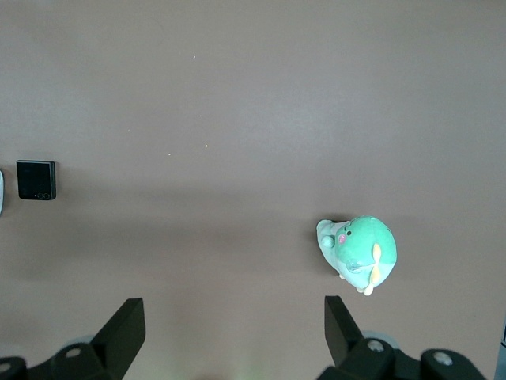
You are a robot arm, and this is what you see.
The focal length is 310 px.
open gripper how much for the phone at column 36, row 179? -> 8.0 cm.
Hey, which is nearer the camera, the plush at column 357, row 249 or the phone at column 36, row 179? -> The plush.
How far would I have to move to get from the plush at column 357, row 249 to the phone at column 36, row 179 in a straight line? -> 66.0 cm.
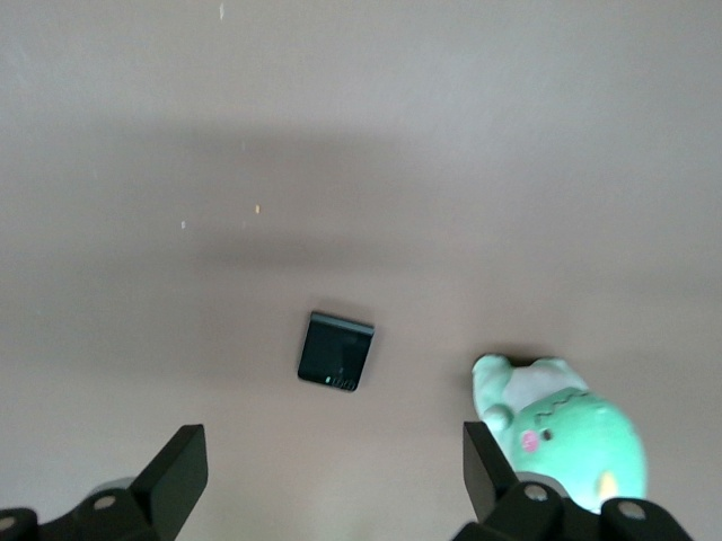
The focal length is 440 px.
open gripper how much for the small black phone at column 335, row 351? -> 7.1 cm.
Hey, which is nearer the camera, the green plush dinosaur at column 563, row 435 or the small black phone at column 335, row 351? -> The green plush dinosaur.
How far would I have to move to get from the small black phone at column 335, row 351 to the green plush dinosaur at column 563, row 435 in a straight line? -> 24.1 cm.
